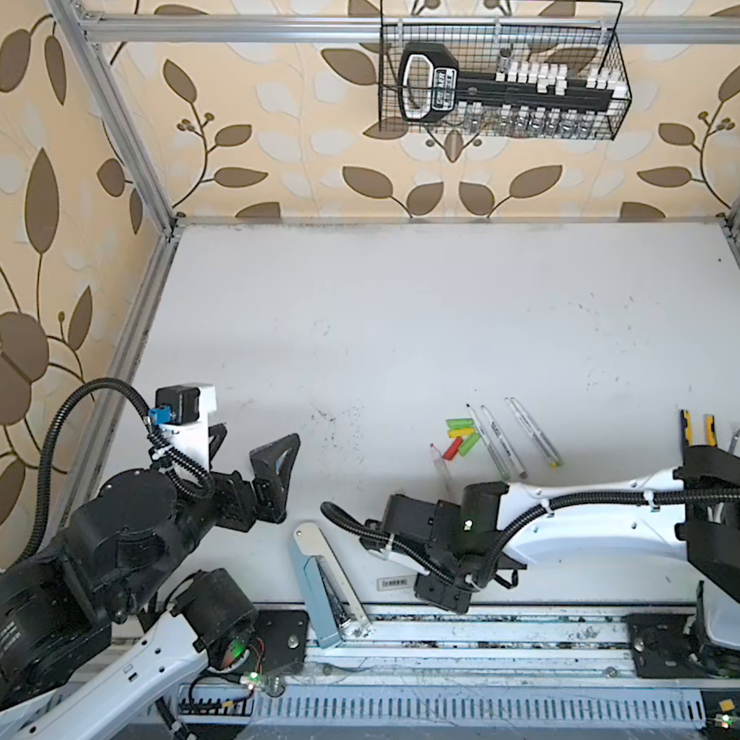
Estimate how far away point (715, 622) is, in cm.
59.9
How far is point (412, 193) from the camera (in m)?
1.232
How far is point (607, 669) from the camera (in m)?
0.733
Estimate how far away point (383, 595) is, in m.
0.795
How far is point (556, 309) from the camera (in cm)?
109.5
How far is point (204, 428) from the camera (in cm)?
54.9
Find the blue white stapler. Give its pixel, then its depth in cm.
(337, 614), 75.3 cm
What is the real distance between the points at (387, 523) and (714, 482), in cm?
31.8
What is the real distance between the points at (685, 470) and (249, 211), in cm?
101.5
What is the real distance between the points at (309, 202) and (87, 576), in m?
0.897
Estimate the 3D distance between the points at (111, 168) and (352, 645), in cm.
89.5
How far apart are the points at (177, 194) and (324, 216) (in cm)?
30.7
